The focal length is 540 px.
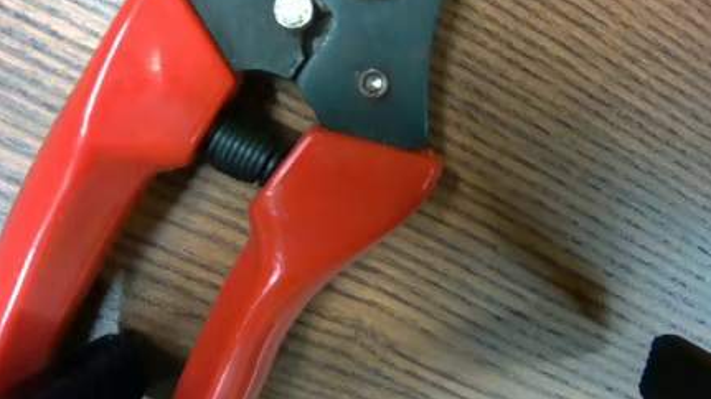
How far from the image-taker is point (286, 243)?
0.081m

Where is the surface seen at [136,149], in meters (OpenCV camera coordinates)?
(-0.031, -0.007, 0.079)

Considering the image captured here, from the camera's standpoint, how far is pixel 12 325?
0.082 metres

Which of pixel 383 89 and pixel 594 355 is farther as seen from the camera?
pixel 594 355

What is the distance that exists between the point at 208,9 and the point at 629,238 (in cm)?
8.3

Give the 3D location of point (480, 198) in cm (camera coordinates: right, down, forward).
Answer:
(2.3, 0.0, 9.6)

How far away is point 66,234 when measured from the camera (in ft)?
0.268

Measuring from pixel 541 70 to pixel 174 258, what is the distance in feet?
0.240

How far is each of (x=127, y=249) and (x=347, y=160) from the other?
0.046 m

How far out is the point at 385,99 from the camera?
0.079m

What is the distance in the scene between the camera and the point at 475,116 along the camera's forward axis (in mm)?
92

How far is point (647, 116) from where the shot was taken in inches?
3.62

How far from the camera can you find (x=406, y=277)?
0.329 ft

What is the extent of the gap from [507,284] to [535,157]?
0.025m

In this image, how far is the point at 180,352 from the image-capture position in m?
0.104

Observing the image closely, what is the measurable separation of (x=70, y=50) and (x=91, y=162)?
23mm

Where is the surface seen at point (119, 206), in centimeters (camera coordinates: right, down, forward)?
(-3.6, 0.1, 8.4)

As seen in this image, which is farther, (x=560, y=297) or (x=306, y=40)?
(x=560, y=297)

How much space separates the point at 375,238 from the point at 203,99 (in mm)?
32

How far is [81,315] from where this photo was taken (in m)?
0.102
